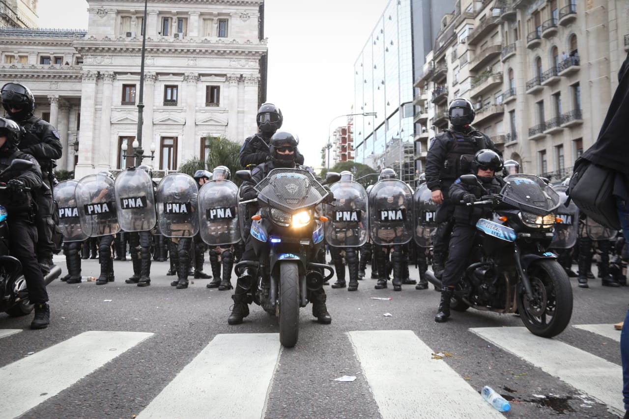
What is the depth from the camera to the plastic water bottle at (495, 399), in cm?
223.6
